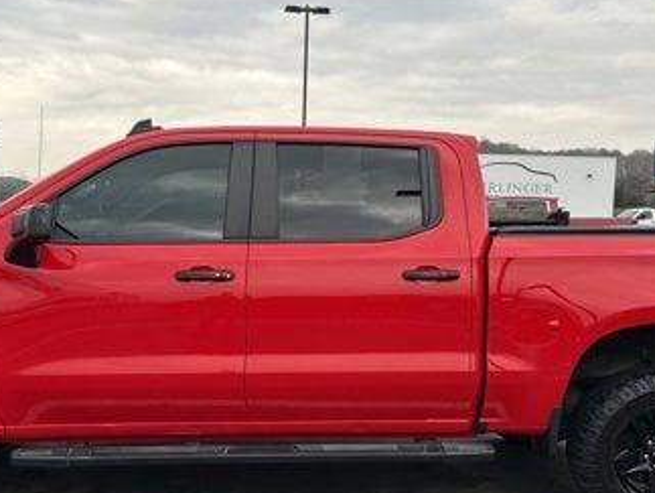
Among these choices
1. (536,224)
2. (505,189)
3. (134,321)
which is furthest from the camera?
(505,189)

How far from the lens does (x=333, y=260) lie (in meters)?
4.47

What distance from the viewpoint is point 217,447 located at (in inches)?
177

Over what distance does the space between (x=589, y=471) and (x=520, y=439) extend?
1.36ft

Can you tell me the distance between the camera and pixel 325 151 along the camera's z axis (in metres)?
4.74

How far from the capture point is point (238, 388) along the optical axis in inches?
174

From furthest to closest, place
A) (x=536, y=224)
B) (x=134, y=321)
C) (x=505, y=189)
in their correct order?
1. (x=505, y=189)
2. (x=536, y=224)
3. (x=134, y=321)

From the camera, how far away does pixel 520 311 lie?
4.53m

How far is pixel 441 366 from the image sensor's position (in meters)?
4.52

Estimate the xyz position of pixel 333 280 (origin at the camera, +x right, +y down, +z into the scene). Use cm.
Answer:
(3, 16, 443)

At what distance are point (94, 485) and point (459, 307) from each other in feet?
7.63

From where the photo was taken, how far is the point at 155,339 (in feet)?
14.3

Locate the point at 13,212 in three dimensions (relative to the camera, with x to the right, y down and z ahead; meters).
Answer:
(-1.47, -0.16, 4.45)

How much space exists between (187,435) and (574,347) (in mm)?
1889

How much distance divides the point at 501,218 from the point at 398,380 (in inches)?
106

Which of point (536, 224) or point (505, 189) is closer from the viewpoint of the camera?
point (536, 224)

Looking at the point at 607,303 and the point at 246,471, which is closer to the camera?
the point at 607,303

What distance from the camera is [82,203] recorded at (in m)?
4.49

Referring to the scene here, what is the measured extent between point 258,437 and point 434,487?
1.34 metres

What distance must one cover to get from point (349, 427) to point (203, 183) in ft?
4.48

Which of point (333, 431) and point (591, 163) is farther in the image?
point (591, 163)

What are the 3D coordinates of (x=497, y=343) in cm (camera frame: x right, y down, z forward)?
(81, 46, 455)

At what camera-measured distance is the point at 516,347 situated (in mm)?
4554
